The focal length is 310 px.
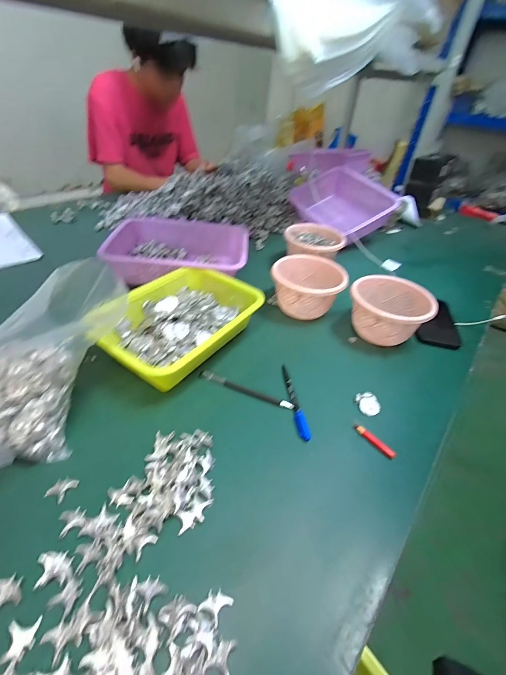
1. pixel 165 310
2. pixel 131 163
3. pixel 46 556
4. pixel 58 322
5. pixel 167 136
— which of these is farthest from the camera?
pixel 167 136

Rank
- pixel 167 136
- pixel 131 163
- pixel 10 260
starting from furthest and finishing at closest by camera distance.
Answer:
pixel 167 136 → pixel 131 163 → pixel 10 260

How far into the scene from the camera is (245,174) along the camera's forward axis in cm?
97.3

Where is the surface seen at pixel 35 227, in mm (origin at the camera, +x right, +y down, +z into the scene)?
(-578, -294, 823)

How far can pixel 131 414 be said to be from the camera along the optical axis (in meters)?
0.439

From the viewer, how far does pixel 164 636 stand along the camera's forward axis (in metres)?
0.267

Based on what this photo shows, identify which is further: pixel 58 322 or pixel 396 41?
pixel 396 41

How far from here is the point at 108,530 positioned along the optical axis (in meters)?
0.323

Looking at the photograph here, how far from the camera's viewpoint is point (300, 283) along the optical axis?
684 mm

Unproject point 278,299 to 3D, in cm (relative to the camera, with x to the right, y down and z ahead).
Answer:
(5.3, -8.0, 64.1)

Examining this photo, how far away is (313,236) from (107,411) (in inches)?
24.68

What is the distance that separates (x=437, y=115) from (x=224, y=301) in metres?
1.038

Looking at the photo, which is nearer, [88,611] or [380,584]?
[88,611]

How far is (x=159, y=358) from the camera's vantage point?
0.490 metres

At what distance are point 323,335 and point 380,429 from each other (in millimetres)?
218

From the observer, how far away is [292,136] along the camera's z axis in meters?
2.190

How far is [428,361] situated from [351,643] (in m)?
0.437

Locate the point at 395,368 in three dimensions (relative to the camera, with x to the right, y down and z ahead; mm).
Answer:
(247, 54, 538)

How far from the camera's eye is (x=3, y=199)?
1.256m

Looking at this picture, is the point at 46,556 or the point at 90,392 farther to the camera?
the point at 90,392

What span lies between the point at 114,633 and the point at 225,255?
26.98 inches

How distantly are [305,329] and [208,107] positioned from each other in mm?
2230

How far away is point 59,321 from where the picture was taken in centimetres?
42.1
